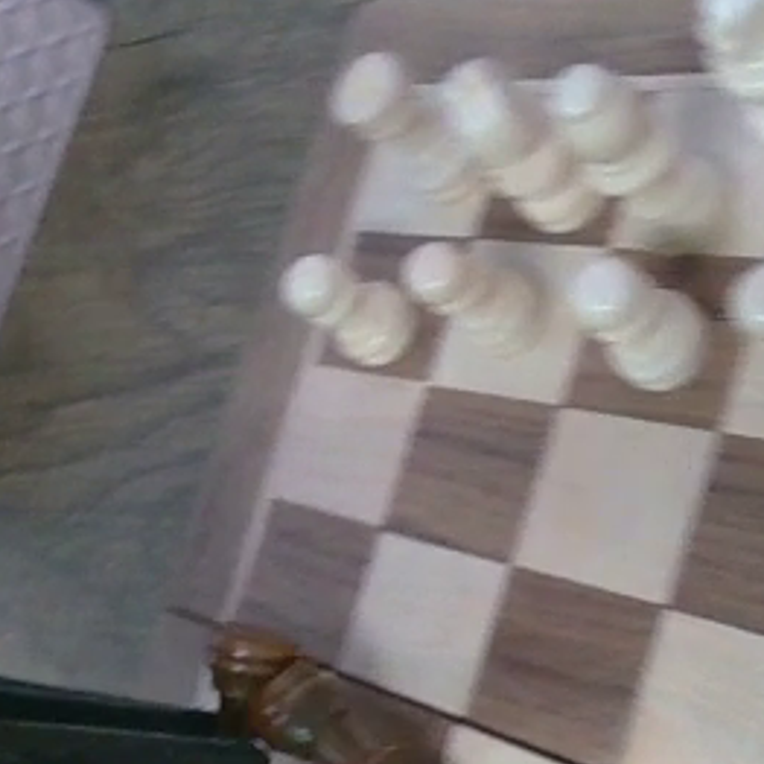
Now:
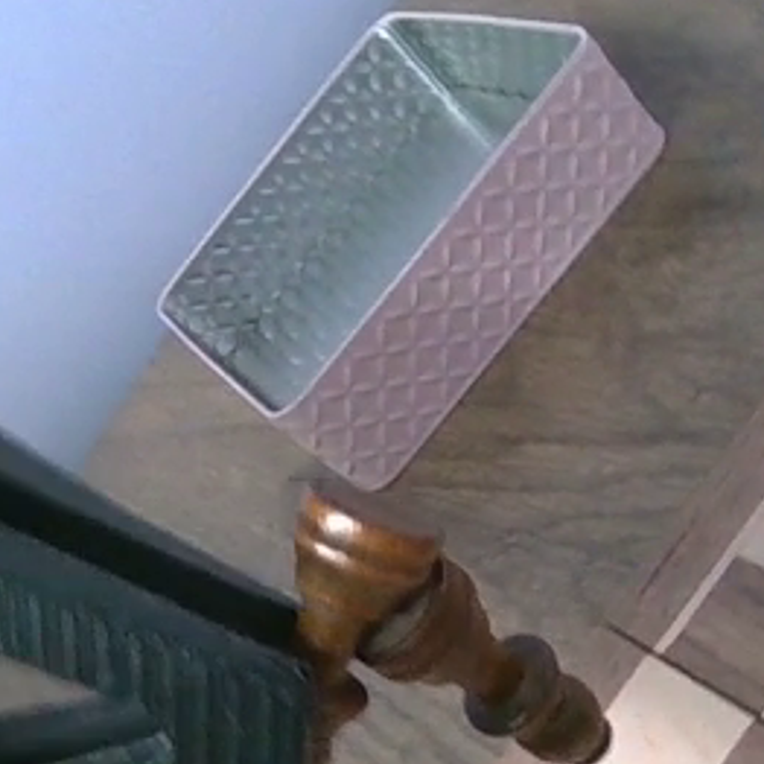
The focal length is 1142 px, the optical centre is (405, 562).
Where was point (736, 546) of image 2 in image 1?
[269, 487]
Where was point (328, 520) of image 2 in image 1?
moved
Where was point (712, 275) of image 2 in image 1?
[191, 170]
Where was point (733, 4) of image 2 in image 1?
out of view
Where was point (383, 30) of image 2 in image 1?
out of view
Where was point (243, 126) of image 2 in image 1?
out of view
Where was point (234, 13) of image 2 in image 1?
out of view
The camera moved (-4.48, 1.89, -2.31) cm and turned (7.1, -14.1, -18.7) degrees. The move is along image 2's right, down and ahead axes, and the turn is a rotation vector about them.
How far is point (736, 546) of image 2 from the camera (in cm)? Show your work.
Same point in image 1: (269, 487)
Lens distortion: small
With the camera's turn undone = (269, 487) rotated by (-7.1, 14.1, 18.7) degrees = (555, 633)
Disparity in x = 555 - 736 = -181 px
Pixels from centre = 555 - 405 = 150 px
Depth = (focal length * move right - pixels from centre * move ahead) / disparity = (1142 * (-4.48) - 150 * (-2.31)) / (-181) = (-5116.16 - (-346.5)) / (-181) = -4769.66 / (-181) = 26.4 cm
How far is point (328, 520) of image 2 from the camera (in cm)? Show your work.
Same point in image 1: it moved, so can't triangulate
Depth: about 12.6 cm
